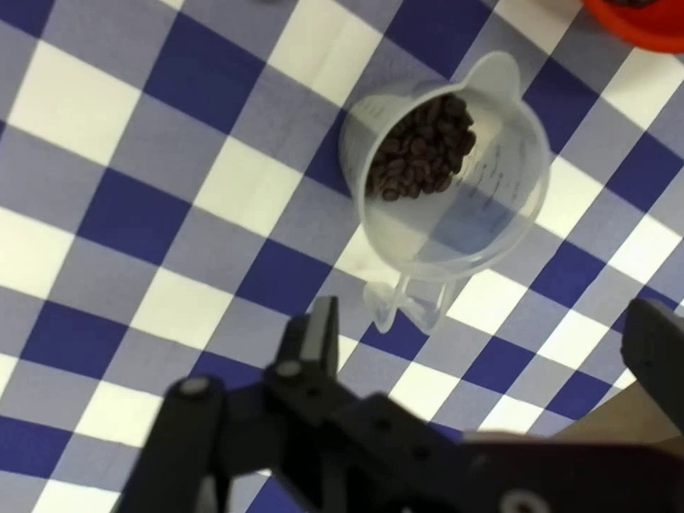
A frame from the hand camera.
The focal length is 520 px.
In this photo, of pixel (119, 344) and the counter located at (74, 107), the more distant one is pixel (119, 344).
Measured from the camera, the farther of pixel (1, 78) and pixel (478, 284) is pixel (478, 284).
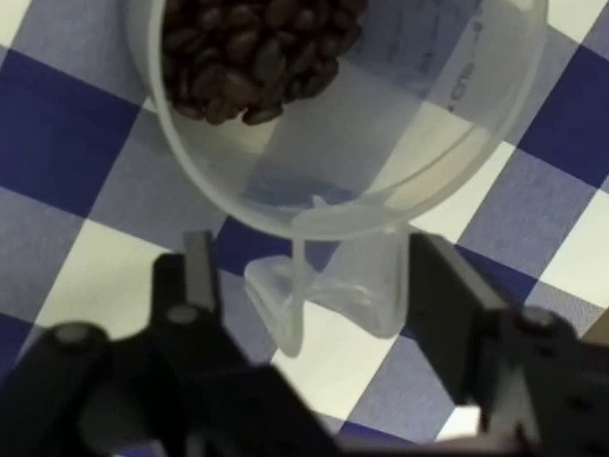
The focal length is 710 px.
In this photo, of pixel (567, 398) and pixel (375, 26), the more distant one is pixel (375, 26).
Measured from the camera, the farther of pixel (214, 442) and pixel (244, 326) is pixel (244, 326).
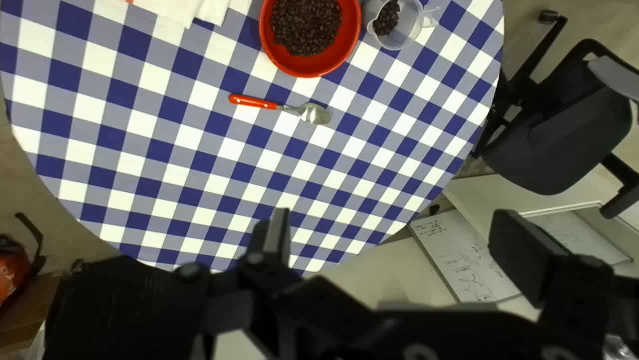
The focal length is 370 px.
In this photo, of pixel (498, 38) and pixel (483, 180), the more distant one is pixel (483, 180).
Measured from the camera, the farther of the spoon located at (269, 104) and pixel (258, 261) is the spoon located at (269, 104).
